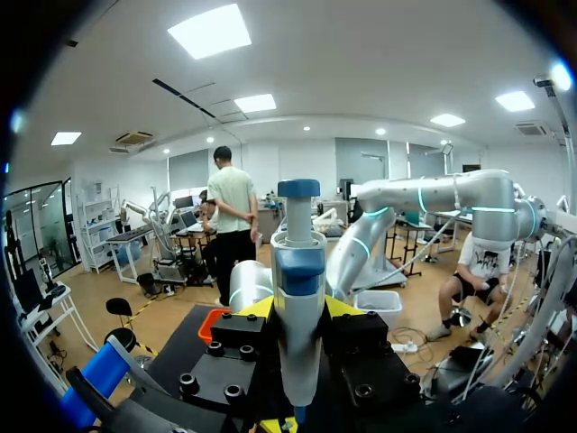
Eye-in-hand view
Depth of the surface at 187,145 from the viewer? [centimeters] 414.1
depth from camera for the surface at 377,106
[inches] 109.3
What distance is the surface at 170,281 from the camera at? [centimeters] 222.9
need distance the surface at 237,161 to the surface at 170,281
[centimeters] 393.0
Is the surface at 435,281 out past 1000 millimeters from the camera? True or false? true
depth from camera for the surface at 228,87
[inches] 75.5
